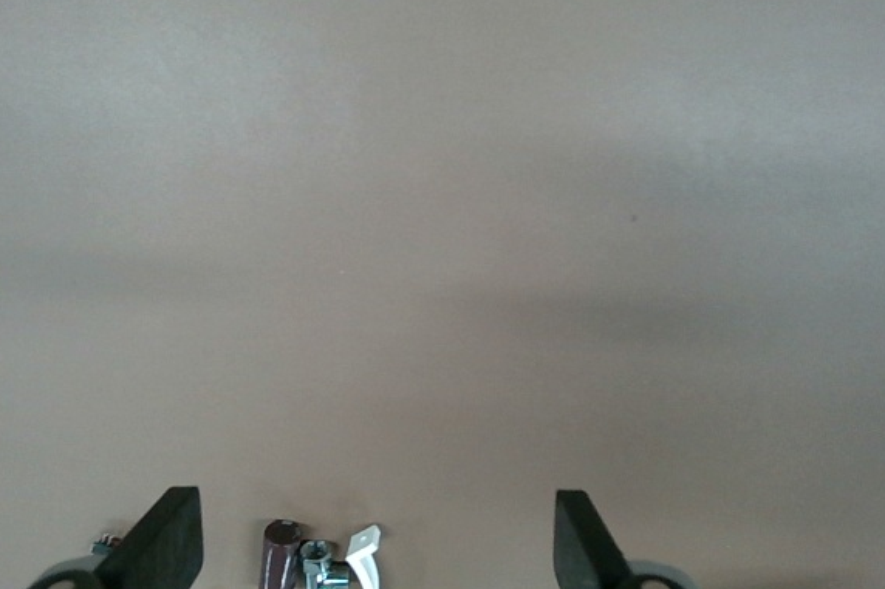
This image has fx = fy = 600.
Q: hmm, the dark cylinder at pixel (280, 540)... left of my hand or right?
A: With the gripper as reference, the dark cylinder at pixel (280, 540) sits to the left.
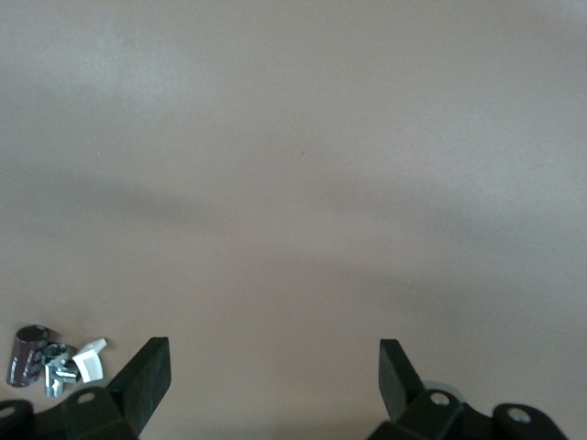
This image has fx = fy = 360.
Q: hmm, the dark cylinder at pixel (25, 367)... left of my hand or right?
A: With the gripper as reference, the dark cylinder at pixel (25, 367) sits to the left.
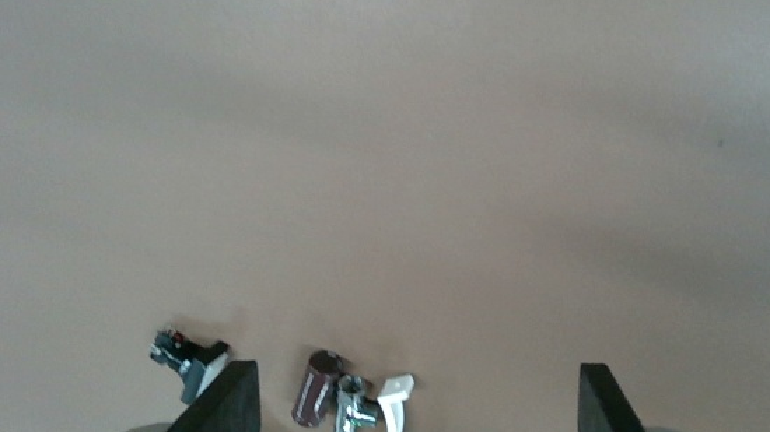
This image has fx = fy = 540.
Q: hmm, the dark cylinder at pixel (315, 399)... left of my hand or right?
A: With the gripper as reference, the dark cylinder at pixel (315, 399) sits to the left.
